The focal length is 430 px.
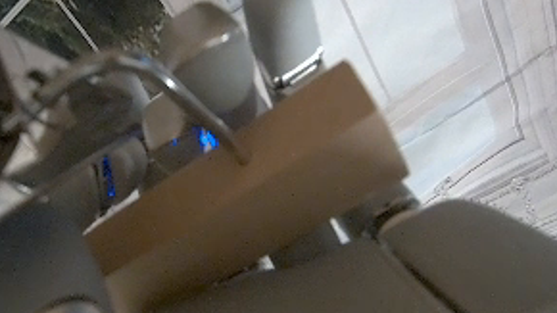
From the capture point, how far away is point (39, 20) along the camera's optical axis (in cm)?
34.4

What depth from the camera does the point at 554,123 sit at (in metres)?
0.527

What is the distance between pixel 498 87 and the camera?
0.476 meters

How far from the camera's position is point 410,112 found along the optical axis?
463mm

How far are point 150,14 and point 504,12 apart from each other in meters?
0.312

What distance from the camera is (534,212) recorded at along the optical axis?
58.5 centimetres

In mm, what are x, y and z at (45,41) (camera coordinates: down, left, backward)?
(-96, 211, -354)

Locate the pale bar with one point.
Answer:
(242, 183)

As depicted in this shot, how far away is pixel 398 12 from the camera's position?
0.391 m

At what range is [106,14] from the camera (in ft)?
1.113

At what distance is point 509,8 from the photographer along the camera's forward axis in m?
0.427

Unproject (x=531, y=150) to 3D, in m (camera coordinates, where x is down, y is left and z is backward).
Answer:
(-0.005, -0.271, -0.542)
